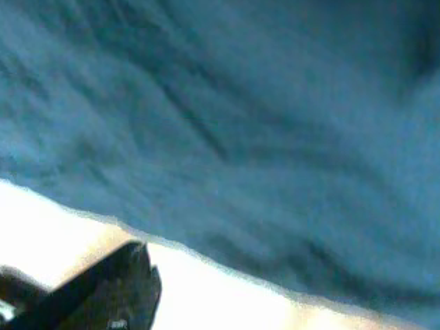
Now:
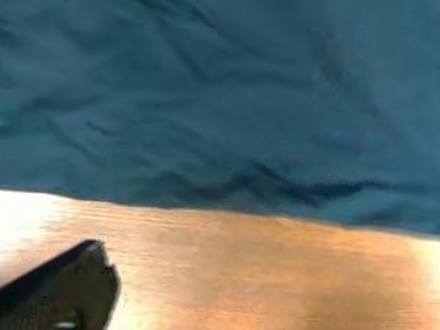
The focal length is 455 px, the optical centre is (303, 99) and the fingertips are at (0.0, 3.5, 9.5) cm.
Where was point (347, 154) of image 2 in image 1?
[412, 256]
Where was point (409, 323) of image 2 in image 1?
out of view
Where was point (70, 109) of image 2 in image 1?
[108, 163]
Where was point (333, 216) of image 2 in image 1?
[397, 319]
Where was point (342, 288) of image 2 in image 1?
out of view
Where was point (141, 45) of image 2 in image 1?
[152, 107]
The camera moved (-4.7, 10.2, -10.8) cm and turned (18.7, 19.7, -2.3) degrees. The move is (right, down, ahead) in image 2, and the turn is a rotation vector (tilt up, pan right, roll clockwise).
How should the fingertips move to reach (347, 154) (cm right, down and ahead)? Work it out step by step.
In image 1: (412, 256)
Lens distortion: small
Corrected for the turn = (412, 256) rotated by (-18.7, -19.7, 2.3) degrees = (247, 448)
Parallax in y = 448 - 154 = 294 px
Pixels from centre = 448 - 99 = 349 px
Depth = (focal length * move down - pixels from centre * move ahead) / parallax = (455 * 10.2 - 349 * (-10.8)) / 294 = (4641 - (-3769.2)) / 294 = 8410.2 / 294 = 28.6 cm
Right of the camera = (x - centre x) * depth / focal length = (347 - 303) * 28.6 / 455 = 2.8 cm
Down from the camera = (y - centre y) * depth / focal length = (154 - 99) * 28.6 / 455 = 3.5 cm
Offset = (right, down, depth) - fingertips = (2.8, 3.5, 28.6) - (0.0, 3.5, 9.5) = (2.8, 0.0, 19.1) cm
Between the fingers? no
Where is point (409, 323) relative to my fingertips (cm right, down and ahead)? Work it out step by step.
In image 1: out of view, so can't triangulate
Estimated depth: about 29.1 cm
Right of the camera: about 6.9 cm
Down from the camera: about 14.5 cm
Offset = (right, down, depth) - fingertips = (6.9, 14.5, 29.1) - (0.0, 3.5, 9.5) = (6.9, 11.0, 19.6) cm
Between the fingers? no
